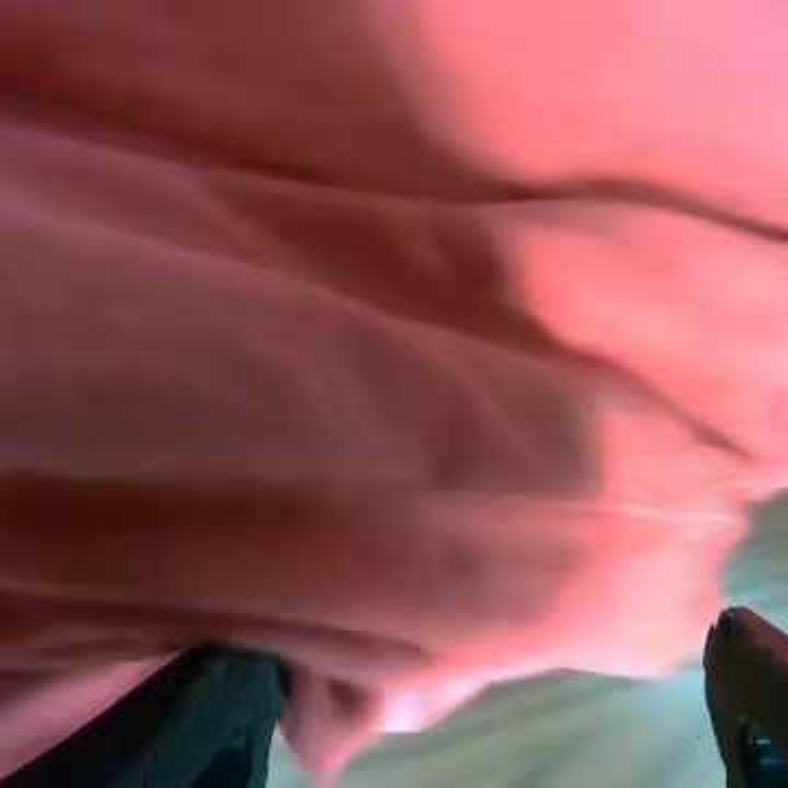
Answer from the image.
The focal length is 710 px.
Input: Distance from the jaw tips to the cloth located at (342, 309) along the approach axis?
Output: 4.8 centimeters
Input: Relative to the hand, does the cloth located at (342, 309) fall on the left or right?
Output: Left
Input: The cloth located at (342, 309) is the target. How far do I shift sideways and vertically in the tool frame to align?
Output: Left 2.6 centimeters, up 3.1 centimeters
